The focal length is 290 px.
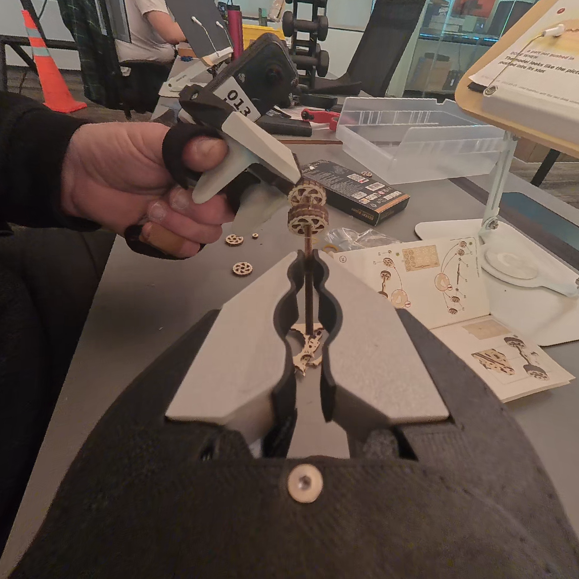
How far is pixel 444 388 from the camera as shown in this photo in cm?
6.8

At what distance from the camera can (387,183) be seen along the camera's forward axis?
530mm

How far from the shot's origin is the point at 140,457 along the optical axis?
0.06 meters

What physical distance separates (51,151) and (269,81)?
175 millimetres

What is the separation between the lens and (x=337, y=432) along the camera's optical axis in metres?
0.21

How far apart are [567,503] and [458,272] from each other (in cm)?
19.0

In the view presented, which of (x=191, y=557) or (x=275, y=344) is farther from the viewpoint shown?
(x=275, y=344)

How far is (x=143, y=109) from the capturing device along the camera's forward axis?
185.9 cm

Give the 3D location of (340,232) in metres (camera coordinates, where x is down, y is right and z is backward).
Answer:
(-0.076, 0.068, -0.382)

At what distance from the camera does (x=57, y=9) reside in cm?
298.2

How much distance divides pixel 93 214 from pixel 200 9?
94.7cm

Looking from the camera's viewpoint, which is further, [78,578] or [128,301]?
[128,301]

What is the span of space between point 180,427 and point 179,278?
273 millimetres

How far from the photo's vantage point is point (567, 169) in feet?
8.59

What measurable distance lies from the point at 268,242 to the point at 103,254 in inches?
7.44

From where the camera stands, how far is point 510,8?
3882 mm

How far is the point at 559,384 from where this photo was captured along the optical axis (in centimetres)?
22.6

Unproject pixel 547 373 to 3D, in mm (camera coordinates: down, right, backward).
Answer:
(68, 212, -228)

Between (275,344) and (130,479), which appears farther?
(275,344)

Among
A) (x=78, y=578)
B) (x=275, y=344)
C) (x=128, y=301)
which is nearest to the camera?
(x=78, y=578)

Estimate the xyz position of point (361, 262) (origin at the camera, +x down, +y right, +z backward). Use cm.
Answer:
(-2.5, 6.7, -26.7)

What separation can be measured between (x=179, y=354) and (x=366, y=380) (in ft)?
0.16

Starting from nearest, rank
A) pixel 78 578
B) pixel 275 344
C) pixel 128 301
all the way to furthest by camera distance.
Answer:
pixel 78 578, pixel 275 344, pixel 128 301
